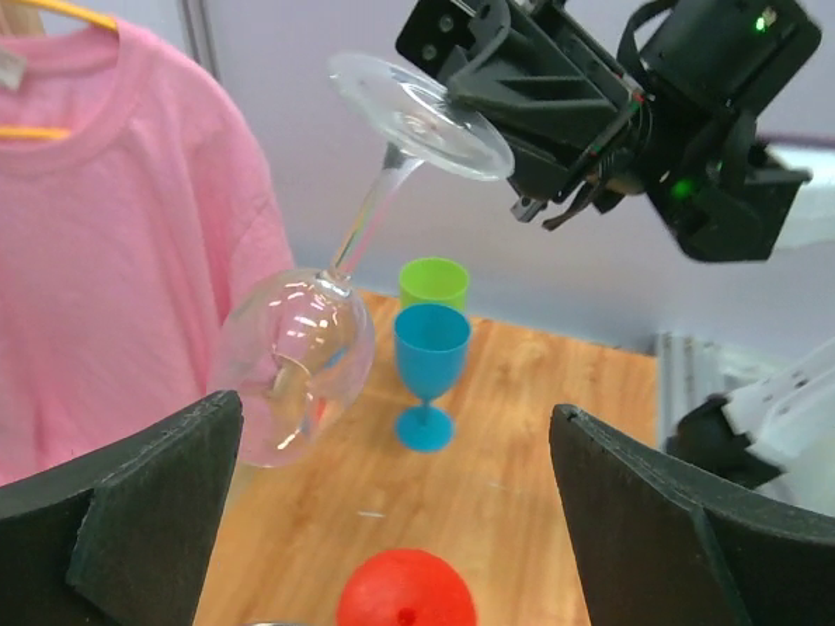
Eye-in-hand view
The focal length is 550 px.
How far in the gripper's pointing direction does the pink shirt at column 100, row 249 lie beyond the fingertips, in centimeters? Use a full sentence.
The fingertips would draw level with the pink shirt at column 100, row 249 after a forward move of 24.8 cm.
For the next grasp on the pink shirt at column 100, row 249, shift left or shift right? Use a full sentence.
Relative to the end effector, the pink shirt at column 100, row 249 falls on the left.
